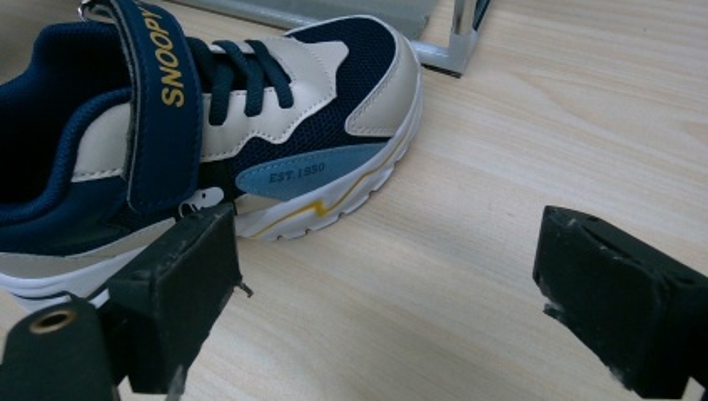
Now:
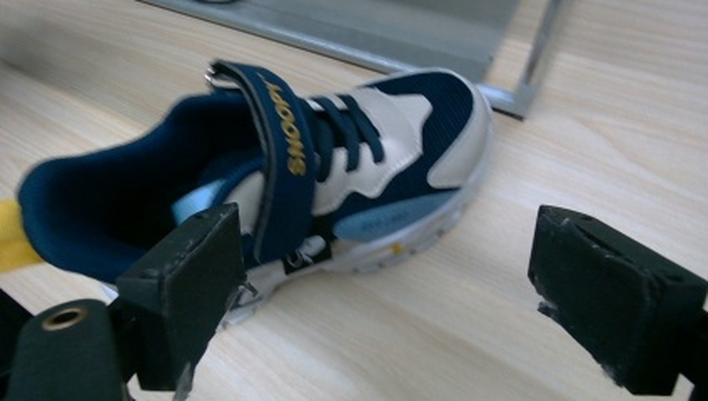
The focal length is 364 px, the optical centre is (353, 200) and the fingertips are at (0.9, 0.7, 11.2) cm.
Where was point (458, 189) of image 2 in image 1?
[384, 141]
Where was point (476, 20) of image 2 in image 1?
out of view
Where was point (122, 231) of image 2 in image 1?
out of view
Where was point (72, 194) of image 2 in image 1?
out of view
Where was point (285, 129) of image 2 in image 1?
[160, 57]
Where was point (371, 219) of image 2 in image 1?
[281, 170]
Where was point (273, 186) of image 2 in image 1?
[139, 116]
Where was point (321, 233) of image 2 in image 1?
[220, 184]
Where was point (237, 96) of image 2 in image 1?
[112, 27]
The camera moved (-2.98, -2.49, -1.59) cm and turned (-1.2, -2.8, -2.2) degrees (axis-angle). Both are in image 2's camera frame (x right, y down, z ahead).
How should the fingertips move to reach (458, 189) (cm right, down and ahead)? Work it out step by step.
In image 1: (384, 141)
Lens distortion: small
Without the rotation = (384, 141) rotated by (1.2, 2.8, 2.2) degrees = (405, 134)
Parallax in y = 134 - 189 = -55 px
Pixels from centre = 134 - 200 = -66 px
Depth = (focal length * move down - pixels from centre * move ahead) / parallax = (364 * (-2.49) - (-66) * (-1.59)) / (-55) = (-906.36 - 104.94) / (-55) = -1011.3 / (-55) = 18.4 cm
Right of the camera = (x - centre x) * depth / focal length = (458 - 353) * 18.4 / 364 = 5.3 cm
Down from the camera = (y - centre y) * depth / focal length = (189 - 200) * 18.4 / 364 = -0.6 cm
From the fingertips = (right, down, depth) - fingertips = (5.3, -0.6, 18.4) - (0.9, 0.7, 11.2) = (4.4, -1.3, 7.2) cm
Between the fingers? no
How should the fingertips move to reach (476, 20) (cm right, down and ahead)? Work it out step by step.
In image 1: out of view, so can't triangulate
Estimated depth ~ 26.0 cm
Right of the camera = (x - centre x) * depth / focal length = (476 - 353) * 26.0 / 364 = 8.8 cm
Down from the camera = (y - centre y) * depth / focal length = (20 - 200) * 26.0 / 364 = -12.9 cm
From the fingertips = (right, down, depth) - fingertips = (8.8, -12.9, 26.0) - (0.9, 0.7, 11.2) = (7.9, -13.6, 14.8) cm
Between the fingers? no
